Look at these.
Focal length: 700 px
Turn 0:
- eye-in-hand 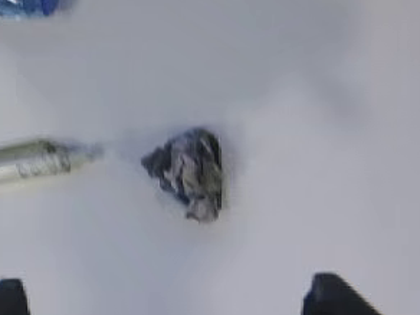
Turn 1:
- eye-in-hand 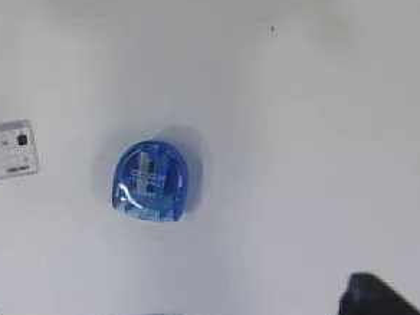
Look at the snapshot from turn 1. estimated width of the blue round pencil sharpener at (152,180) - 3.7 cm
